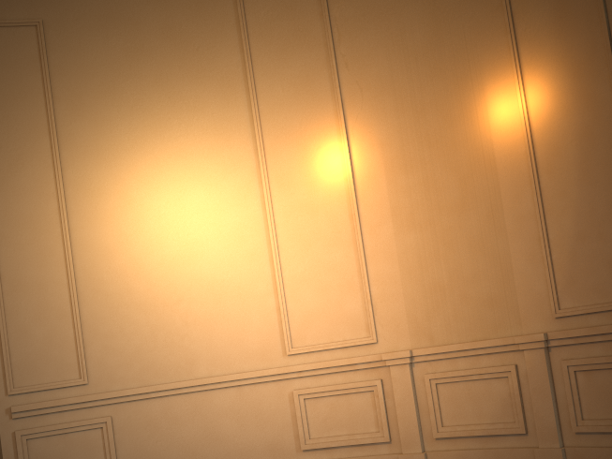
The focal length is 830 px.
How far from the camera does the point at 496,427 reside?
537 centimetres

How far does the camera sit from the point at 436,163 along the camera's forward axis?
5.73m

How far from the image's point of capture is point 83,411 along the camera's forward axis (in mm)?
6124

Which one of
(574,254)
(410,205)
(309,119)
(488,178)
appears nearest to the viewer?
(574,254)

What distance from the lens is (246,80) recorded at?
644 centimetres

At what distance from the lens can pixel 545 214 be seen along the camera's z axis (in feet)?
16.9

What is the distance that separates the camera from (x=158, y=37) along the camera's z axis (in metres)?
6.59

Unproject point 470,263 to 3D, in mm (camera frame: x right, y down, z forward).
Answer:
(1101, 229, 5539)

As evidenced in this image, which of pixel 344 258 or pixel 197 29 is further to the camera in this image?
pixel 197 29

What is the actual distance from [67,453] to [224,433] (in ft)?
3.80

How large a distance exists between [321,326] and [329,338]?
0.11 metres

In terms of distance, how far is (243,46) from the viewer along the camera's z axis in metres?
6.48

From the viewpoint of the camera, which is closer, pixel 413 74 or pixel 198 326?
pixel 413 74

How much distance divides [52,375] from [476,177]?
133 inches

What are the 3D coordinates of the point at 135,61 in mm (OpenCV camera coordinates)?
(-1321, -1296, 6577)

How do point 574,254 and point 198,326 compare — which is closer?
point 574,254

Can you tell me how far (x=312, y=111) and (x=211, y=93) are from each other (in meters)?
0.83

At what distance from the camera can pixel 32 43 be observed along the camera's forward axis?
21.4 feet

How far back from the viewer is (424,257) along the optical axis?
5755mm

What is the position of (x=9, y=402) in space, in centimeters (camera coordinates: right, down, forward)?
(-216, 126, 599)

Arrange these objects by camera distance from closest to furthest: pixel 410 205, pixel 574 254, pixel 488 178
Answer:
1. pixel 574 254
2. pixel 488 178
3. pixel 410 205

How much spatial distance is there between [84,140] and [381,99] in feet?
7.53

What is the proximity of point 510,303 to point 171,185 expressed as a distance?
107 inches
